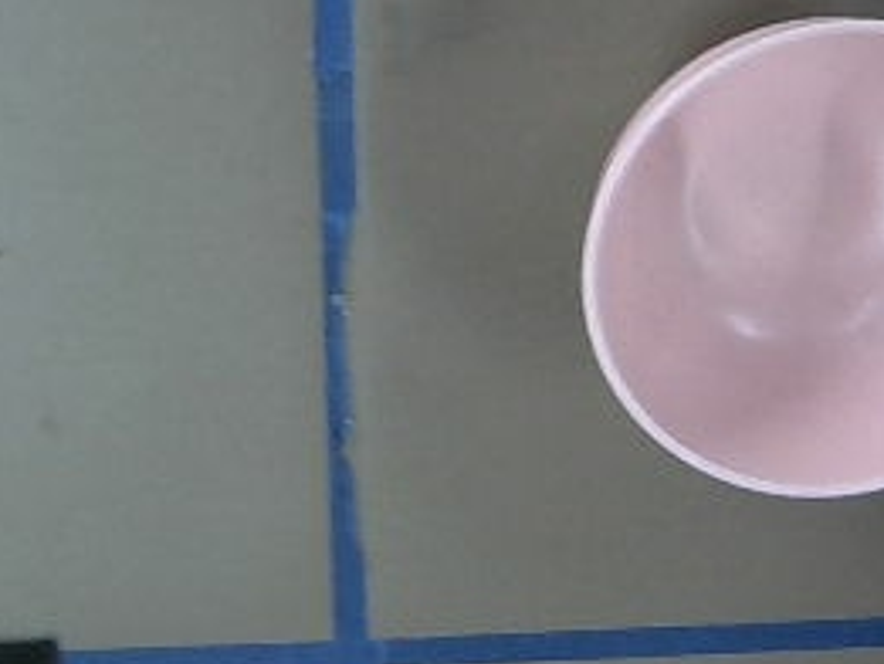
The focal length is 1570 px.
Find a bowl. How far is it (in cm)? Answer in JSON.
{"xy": [841, 218], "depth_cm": 42.2}
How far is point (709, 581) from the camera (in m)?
0.454
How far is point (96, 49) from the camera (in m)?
0.404
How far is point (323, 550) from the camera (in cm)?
44.7
